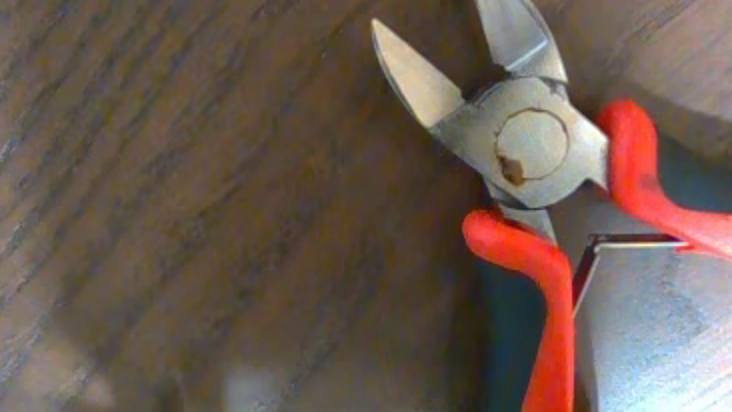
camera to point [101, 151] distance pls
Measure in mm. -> about 84 millimetres
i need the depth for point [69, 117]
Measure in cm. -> about 8.3 centimetres
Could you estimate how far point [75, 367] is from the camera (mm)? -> about 92 millimetres
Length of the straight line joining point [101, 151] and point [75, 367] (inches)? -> about 1.3 inches
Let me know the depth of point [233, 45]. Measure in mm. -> about 81 millimetres
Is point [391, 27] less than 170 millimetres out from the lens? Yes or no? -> yes
